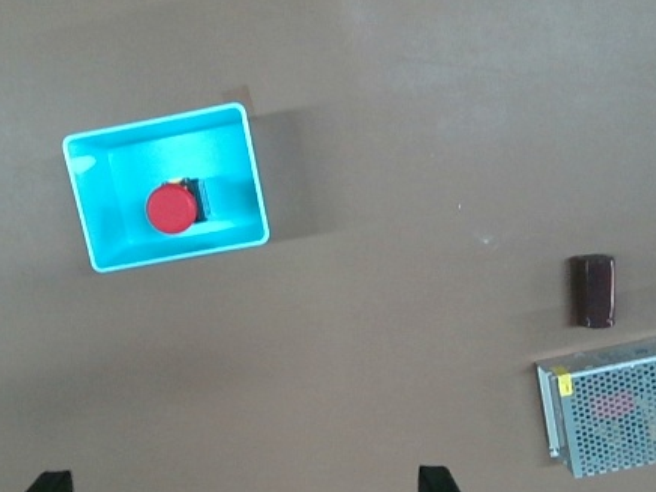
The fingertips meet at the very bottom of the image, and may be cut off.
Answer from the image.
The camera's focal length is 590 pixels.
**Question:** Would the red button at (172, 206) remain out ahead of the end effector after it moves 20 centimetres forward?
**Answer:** yes

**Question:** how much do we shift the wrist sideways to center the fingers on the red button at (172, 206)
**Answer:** It comes to 3.0 inches left.

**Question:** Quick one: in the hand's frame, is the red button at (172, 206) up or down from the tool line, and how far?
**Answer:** It's 3.1 inches up in the gripper's frame.

